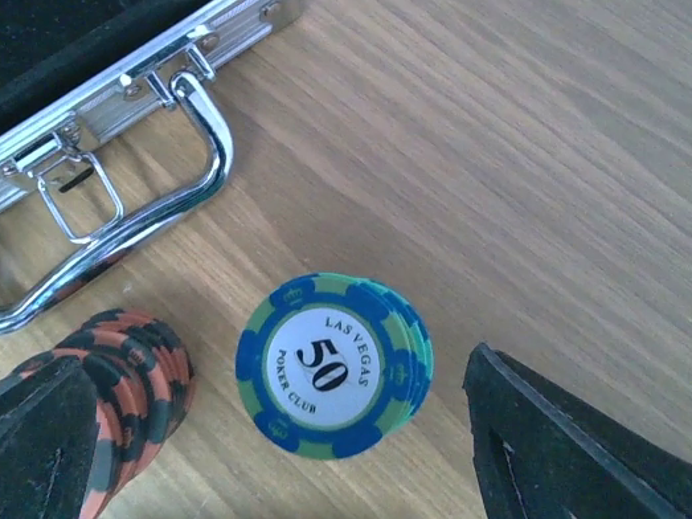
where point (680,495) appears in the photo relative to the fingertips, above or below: below
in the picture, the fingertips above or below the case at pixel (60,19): below
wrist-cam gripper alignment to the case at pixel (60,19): left 8 cm; up 5 cm
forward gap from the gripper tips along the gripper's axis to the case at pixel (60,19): 13 cm
